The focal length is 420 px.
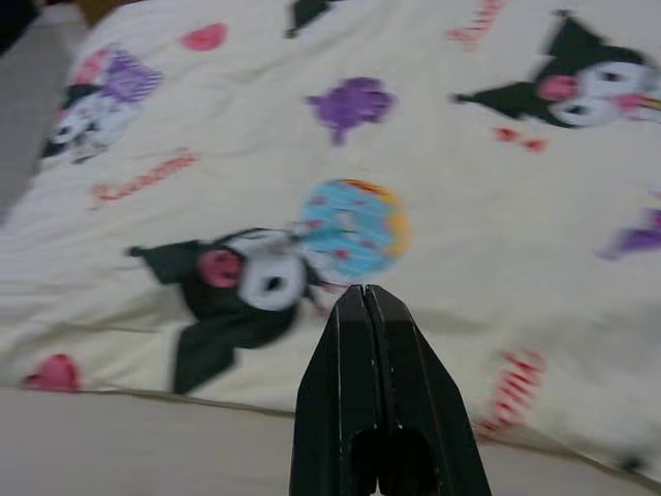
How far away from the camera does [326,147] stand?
0.512 metres

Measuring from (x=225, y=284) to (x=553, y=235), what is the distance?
315mm

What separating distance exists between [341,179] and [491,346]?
9.31 inches

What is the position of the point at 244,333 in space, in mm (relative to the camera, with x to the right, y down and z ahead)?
(-81, 78, 413)

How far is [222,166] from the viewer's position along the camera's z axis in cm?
51.4

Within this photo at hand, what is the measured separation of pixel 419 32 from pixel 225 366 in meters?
0.509

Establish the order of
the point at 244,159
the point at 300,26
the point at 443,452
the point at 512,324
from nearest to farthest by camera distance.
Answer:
1. the point at 443,452
2. the point at 512,324
3. the point at 244,159
4. the point at 300,26

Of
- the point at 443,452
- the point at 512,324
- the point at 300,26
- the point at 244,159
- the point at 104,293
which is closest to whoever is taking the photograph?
the point at 443,452

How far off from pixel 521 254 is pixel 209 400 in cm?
31.7

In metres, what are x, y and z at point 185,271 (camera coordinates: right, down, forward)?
(-0.140, 0.018, 0.421)

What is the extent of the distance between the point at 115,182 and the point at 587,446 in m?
0.547

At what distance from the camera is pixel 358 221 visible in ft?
1.453

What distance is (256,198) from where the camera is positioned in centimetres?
47.7

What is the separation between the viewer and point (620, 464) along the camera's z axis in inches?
12.53

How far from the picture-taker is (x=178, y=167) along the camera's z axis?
52.2 centimetres

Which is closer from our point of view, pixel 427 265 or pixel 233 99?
pixel 427 265

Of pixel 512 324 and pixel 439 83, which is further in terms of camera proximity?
pixel 439 83

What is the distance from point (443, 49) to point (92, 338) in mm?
550

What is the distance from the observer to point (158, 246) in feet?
1.478

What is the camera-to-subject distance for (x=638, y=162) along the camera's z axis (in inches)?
16.47

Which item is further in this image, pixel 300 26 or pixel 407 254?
pixel 300 26

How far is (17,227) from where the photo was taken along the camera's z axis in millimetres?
513

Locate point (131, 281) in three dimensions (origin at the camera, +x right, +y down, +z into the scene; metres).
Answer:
(-0.197, 0.029, 0.430)
